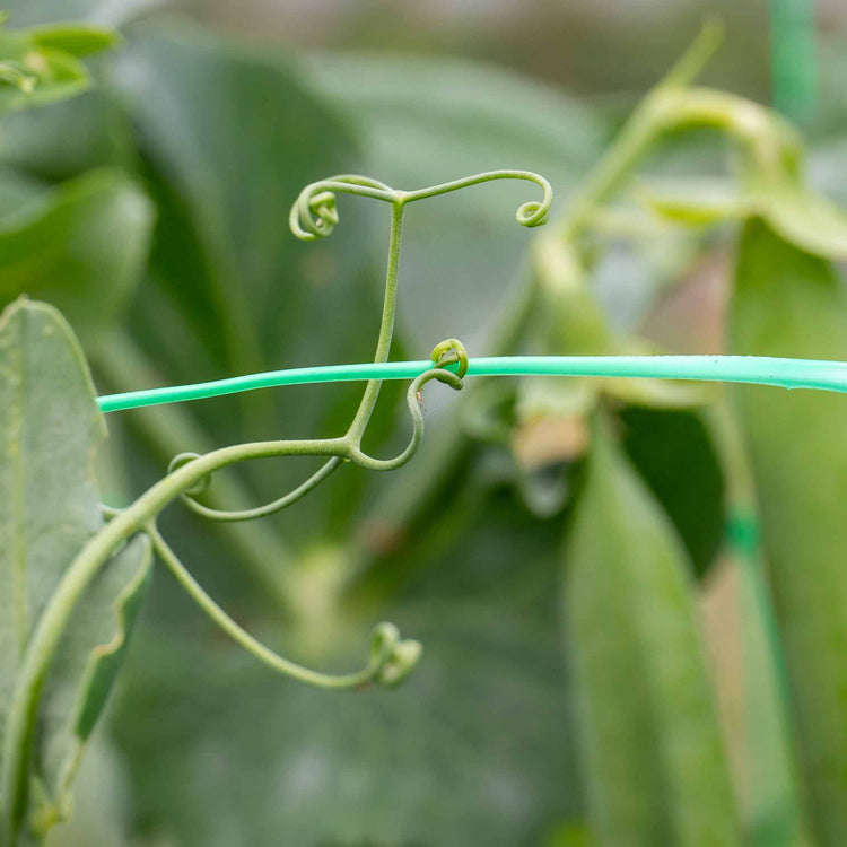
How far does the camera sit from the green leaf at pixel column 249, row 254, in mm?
273

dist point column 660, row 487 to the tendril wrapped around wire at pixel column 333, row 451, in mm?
106

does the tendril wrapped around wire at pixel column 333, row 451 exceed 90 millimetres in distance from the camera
Yes

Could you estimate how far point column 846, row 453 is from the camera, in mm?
197

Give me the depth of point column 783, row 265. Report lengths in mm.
209

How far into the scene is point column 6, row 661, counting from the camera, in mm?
146

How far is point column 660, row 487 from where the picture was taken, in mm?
238

